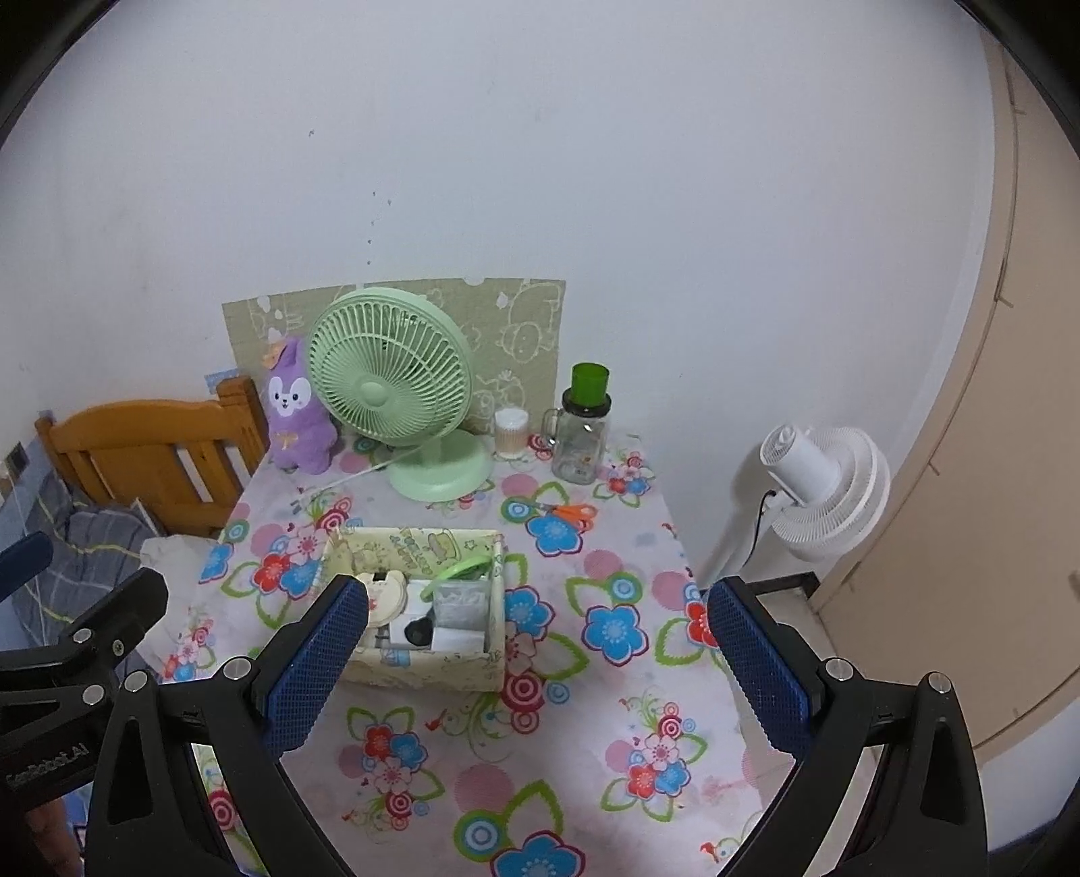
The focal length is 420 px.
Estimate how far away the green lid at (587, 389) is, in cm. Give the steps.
Physical span ≈ 6.2 cm
Opposite edges: (586, 406), (591, 363)
Span in pixels = √((591 − 586)² + (406 − 363)²) = 43 px
Distance = focal length × physical span / span in pixels = 420 × 6.2 / 43 = 60.6 cm
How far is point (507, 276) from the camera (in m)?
0.58
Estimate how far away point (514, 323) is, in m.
0.63
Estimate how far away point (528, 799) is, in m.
0.30
